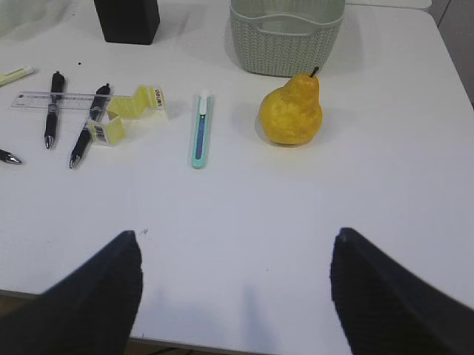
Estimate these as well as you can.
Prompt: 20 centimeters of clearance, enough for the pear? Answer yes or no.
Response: yes

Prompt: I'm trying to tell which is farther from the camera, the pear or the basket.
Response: the basket

